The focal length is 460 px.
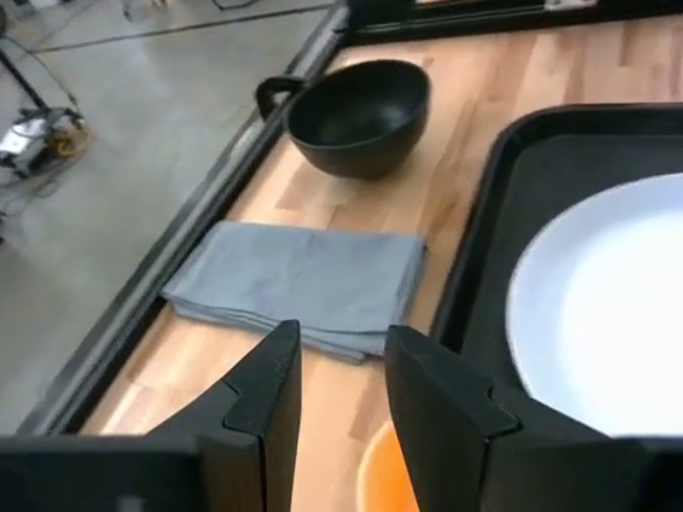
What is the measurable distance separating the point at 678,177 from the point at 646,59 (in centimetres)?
21.1

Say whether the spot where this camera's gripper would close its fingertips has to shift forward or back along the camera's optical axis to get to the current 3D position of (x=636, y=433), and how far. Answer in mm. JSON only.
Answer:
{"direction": "forward", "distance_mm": 170}

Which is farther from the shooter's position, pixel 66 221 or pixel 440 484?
pixel 66 221

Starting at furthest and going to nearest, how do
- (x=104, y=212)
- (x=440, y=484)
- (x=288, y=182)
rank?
(x=104, y=212), (x=288, y=182), (x=440, y=484)

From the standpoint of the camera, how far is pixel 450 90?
0.567 meters

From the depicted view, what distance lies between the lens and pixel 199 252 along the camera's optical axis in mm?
473

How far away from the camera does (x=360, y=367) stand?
0.358 m

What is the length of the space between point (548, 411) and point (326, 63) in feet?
2.271

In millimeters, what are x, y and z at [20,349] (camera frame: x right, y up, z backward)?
(-1351, -393, -1813)

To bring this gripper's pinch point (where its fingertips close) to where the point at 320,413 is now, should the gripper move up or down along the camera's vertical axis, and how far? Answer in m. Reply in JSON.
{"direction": "down", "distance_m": 0.097}

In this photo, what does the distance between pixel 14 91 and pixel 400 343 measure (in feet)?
14.258

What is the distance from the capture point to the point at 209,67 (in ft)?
10.011

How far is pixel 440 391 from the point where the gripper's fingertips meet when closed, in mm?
40

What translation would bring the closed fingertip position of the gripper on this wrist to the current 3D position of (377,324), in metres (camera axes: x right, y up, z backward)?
(0.027, -0.033, -0.251)

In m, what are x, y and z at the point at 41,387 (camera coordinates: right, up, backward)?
(-1.143, -0.503, -1.649)

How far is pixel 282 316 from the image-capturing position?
0.397m

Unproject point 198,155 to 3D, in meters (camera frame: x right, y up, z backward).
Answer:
(-0.765, 0.535, -2.404)

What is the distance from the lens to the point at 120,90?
3249mm

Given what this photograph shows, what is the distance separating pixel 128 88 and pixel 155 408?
11.300 feet

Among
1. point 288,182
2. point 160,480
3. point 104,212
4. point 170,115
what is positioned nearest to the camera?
point 160,480

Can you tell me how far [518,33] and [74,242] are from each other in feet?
7.363

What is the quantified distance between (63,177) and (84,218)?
1.788 feet

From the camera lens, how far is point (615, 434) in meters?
0.282

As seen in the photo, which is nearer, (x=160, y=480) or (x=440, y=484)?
(x=160, y=480)

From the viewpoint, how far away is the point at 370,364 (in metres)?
0.358

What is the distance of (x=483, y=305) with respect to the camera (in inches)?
14.28

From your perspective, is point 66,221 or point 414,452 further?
point 66,221
